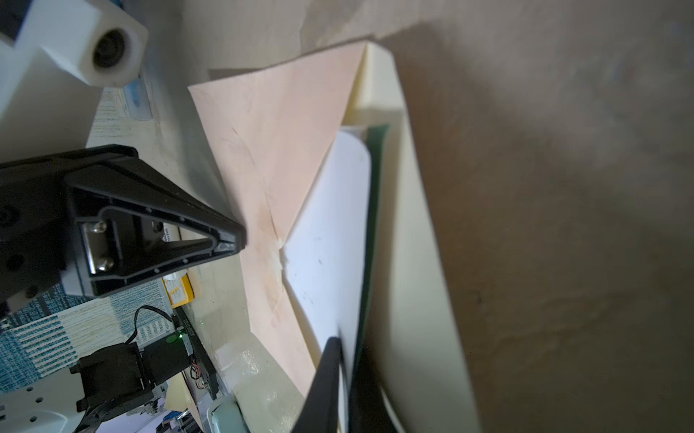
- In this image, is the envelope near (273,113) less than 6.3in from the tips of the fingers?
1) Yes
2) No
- 1
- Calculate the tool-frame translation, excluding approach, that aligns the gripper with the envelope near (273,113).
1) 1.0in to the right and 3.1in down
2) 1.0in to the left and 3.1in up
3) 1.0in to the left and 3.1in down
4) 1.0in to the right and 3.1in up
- 2
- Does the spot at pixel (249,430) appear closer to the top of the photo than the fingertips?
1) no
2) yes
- 1
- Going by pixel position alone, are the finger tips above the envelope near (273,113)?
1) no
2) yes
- 1
